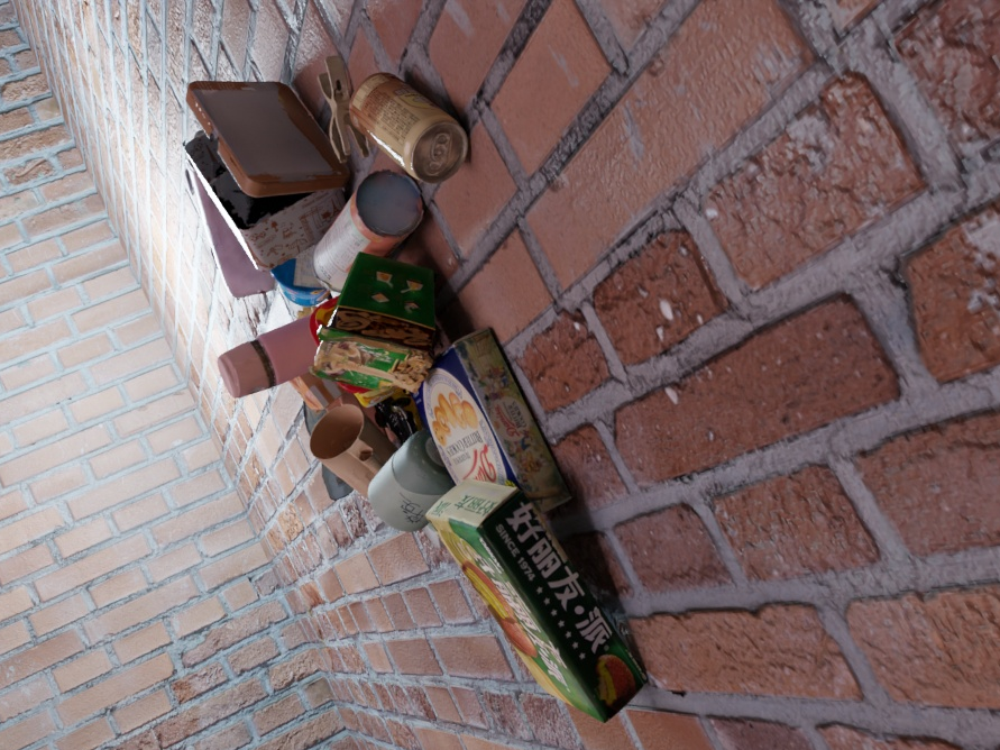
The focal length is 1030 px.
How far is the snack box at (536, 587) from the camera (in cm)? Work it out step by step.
Opposite edges: (460, 484), (616, 714)
Actual size: about 26.5 cm
Size in the image = sqrt((616 - 460)^2 + (714 - 484)^2) = 278 px
Depth = focal length * actual size / size in the image = 1030 * 26.5 / 278 = 98.2 cm
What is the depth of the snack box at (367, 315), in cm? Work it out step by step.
Opposite edges: (368, 253), (368, 391)
Actual size: about 13.8 cm
Size in the image = 391 - 253 = 138 px
Depth = focal length * actual size / size in the image = 1030 * 13.8 / 138 = 103.0 cm
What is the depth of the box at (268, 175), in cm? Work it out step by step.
Opposite edges: (198, 80), (312, 245)
Actual size: about 22.5 cm
Size in the image = sqrt((312 - 198)^2 + (245 - 80)^2) = 201 px
Depth = focal length * actual size / size in the image = 1030 * 22.5 / 201 = 115.3 cm
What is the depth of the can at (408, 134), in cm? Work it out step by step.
Opposite edges: (357, 88), (460, 168)
Actual size: about 11.2 cm
Size in the image = sqrt((460 - 357)^2 + (168 - 88)^2) = 130 px
Depth = focal length * actual size / size in the image = 1030 * 11.2 / 130 = 88.7 cm
